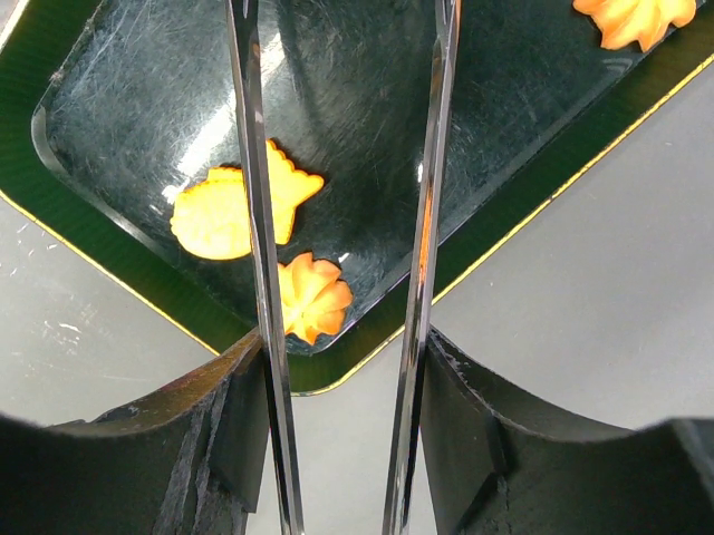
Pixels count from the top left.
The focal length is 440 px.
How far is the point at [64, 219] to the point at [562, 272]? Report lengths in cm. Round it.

around 22 cm

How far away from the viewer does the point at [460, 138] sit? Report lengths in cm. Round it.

around 18 cm

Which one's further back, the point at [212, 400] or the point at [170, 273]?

the point at [170, 273]

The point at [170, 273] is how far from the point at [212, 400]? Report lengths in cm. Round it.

around 13 cm

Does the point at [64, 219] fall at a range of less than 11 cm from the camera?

no

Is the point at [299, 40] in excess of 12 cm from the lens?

yes

